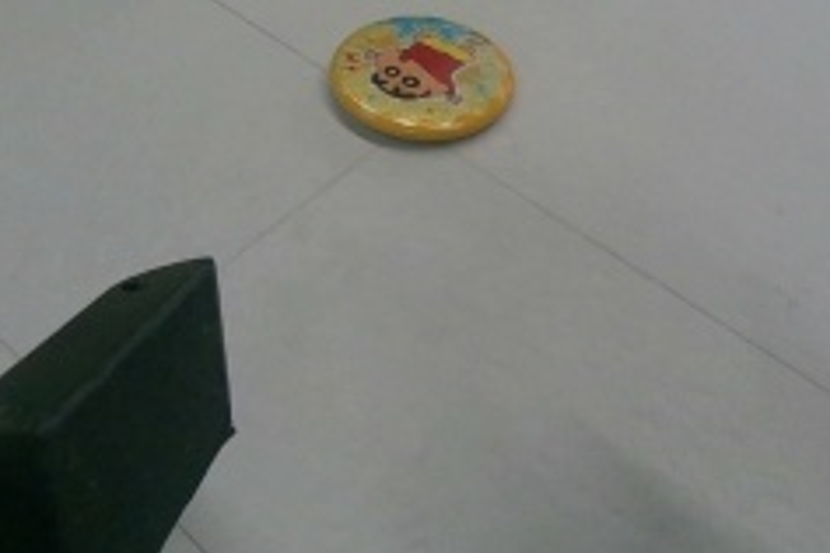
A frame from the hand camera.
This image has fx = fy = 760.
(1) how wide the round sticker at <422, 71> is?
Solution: ~0.043 m
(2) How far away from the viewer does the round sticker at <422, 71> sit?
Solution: ~0.180 m
